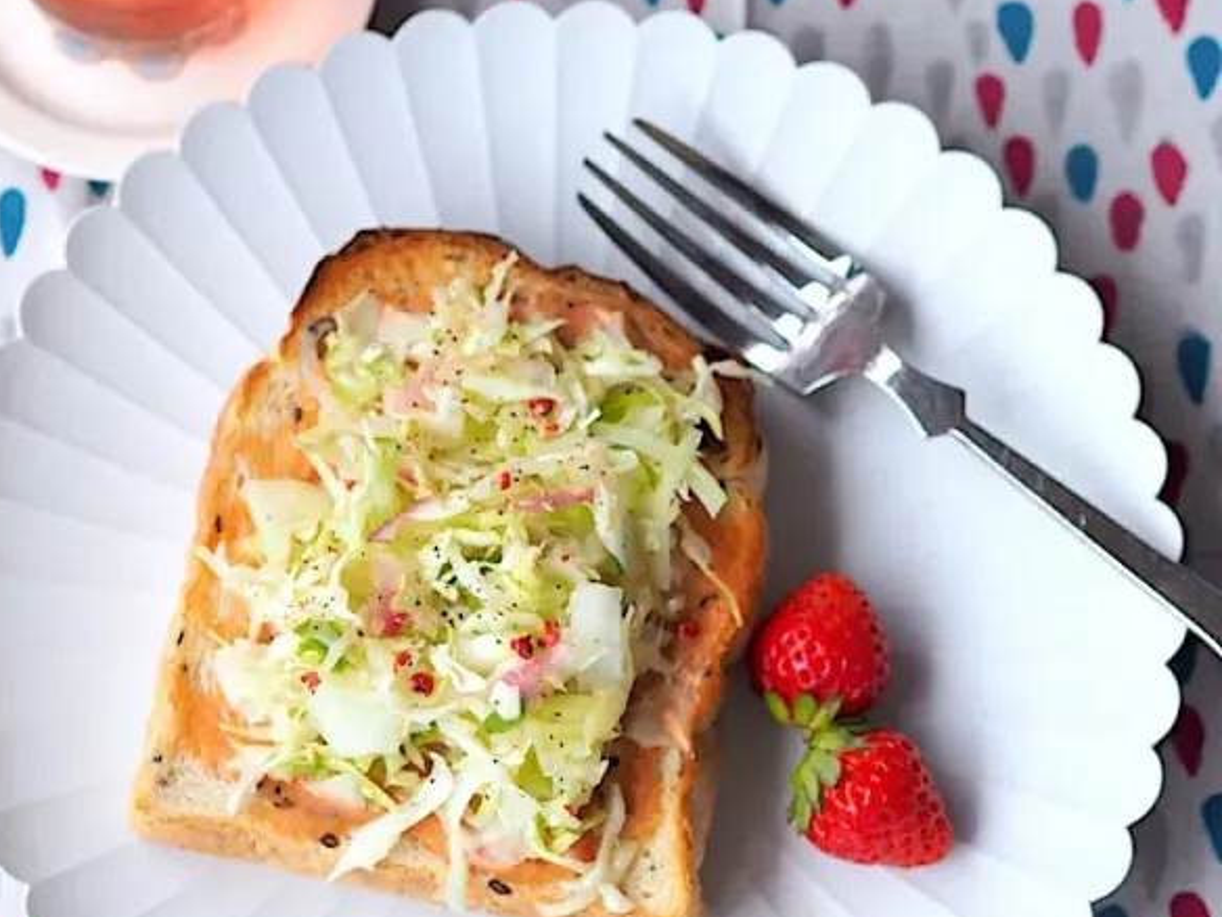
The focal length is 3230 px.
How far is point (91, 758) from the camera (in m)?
0.66
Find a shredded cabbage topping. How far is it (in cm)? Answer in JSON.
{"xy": [469, 583], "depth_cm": 63.3}
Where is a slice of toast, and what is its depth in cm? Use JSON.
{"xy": [666, 702], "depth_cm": 64.2}
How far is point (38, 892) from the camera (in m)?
0.65
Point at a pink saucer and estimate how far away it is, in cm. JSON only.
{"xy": [116, 93], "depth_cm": 68.4}
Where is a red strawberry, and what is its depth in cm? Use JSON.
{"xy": [869, 798], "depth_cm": 62.1}
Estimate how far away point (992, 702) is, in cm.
64.1
